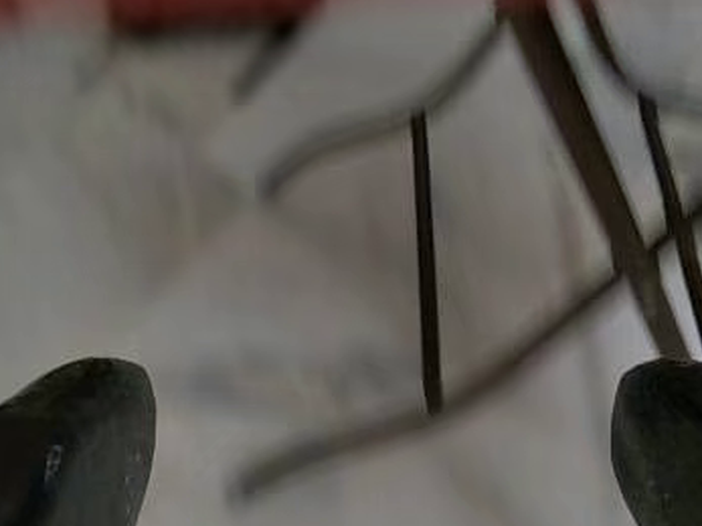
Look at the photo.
depth of pixel 492,486: 80.5 cm
depth of pixel 351,429: 84.0 cm
depth of pixel 264,340: 90.2 cm
depth of pixel 45,474: 6.6 cm
depth of pixel 187,460: 82.4 cm
depth of pixel 102,413: 7.9 cm
pixel 217,450 camera distance: 82.9 cm
line length pixel 492,486 to pixel 187,460: 30.9 cm
